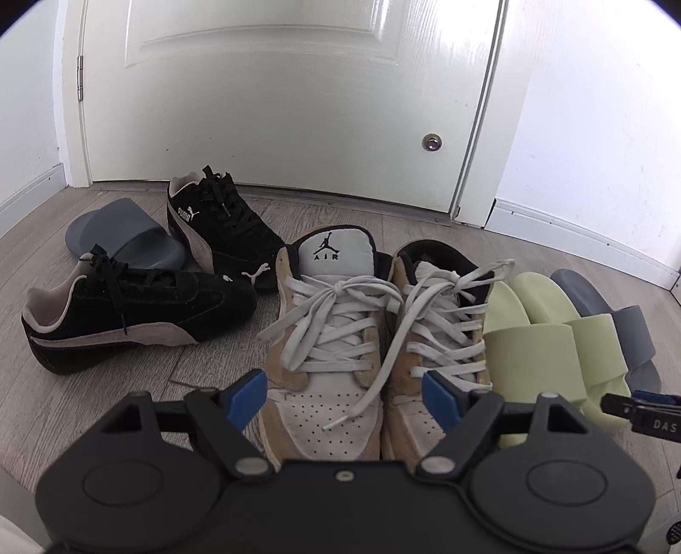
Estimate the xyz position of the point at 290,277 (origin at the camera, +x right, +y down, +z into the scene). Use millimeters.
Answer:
(-47, -20, 246)

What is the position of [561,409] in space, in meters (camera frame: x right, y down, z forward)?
(0.064, 0.032, 0.077)

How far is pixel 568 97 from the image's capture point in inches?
14.76

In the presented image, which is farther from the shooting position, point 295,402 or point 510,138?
point 510,138

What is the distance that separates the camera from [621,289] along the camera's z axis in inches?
20.29

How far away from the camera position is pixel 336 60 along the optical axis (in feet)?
1.28

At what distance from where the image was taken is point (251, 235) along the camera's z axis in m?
0.36

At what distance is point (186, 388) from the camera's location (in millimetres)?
254

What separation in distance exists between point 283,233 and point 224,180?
0.12 metres

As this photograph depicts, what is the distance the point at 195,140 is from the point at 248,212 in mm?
274

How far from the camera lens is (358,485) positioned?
0.182ft

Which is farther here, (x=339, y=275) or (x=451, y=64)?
(x=451, y=64)

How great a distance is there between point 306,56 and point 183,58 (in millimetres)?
231

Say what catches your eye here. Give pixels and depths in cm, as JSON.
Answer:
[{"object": "tan sneakers", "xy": [340, 341], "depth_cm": 23.8}, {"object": "grey slide", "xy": [127, 238], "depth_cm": 30.9}, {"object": "black sneakers", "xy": [140, 315], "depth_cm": 23.2}]

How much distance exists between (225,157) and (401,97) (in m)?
0.33

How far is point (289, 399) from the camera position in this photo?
0.22 metres

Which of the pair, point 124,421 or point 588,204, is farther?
point 588,204

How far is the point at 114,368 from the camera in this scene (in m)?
0.25
